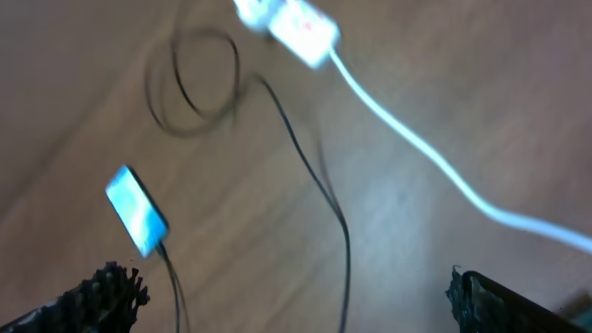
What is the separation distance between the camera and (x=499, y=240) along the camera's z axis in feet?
1.172

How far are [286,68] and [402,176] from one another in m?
0.236

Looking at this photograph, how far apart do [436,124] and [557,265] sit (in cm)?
19.6

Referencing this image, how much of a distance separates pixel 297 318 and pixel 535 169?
1.138 feet

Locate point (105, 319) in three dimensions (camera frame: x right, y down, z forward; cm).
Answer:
(-4.5, 3.6, 7.7)

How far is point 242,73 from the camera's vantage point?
20.93 inches

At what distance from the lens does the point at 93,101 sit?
0.684 meters

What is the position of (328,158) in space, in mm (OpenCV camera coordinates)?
(45, -10, 453)

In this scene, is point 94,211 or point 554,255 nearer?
point 554,255

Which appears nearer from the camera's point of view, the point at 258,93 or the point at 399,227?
the point at 399,227

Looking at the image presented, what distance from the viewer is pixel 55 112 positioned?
0.654 m

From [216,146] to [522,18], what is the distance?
0.449 m

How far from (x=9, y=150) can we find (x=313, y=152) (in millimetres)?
635

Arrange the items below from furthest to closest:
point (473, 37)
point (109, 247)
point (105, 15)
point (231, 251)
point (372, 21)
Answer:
1. point (109, 247)
2. point (105, 15)
3. point (231, 251)
4. point (372, 21)
5. point (473, 37)

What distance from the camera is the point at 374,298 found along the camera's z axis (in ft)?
1.334

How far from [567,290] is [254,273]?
0.374 meters

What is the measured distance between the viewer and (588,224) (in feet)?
1.072

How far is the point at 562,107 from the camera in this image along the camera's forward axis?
1.140 feet

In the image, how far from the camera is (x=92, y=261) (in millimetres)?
628

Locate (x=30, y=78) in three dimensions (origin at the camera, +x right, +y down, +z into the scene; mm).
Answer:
(-468, -155, 576)

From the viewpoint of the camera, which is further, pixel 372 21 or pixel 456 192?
pixel 372 21

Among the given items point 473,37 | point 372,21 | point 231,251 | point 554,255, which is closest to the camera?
point 554,255

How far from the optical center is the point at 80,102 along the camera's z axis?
0.670 metres
